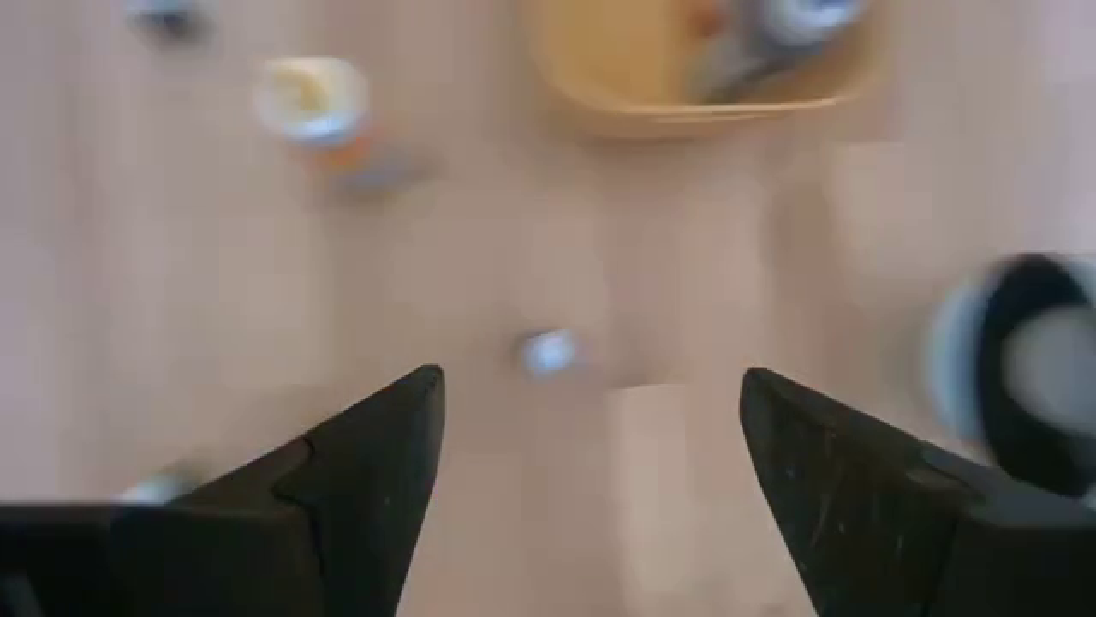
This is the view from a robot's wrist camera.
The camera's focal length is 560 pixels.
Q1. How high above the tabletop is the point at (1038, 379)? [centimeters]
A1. 8.2 centimeters.

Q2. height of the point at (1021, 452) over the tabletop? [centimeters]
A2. 7.4 centimeters.

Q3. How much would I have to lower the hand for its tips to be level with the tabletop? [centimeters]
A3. 17.6 centimeters.

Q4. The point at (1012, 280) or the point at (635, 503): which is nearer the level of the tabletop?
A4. The point at (635, 503).

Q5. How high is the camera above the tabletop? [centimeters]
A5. 28.2 centimeters.

